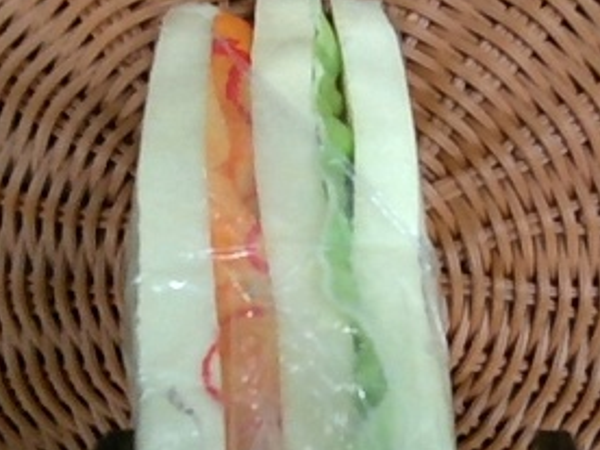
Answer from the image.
If I'm looking through this camera, how far away is the spot at pixel [468, 411]? Report lengths in cm. No need to be exact.
20 centimeters
Which is the more faraway one, the spot at pixel [290, 85] or the spot at pixel [446, 85]?
the spot at pixel [446, 85]
Is the spot at pixel [225, 196] in excess of 29 centimeters from the lens? Return a boolean.
false
What distance is the spot at pixel [592, 316] from the camera at? Report lengths in cm. No need to be exact.
20 centimeters
Quick one: how much further out is the spot at pixel [83, 264] than the spot at pixel [185, 38]? Report lengths in cm. No need to be exact.
4 centimeters
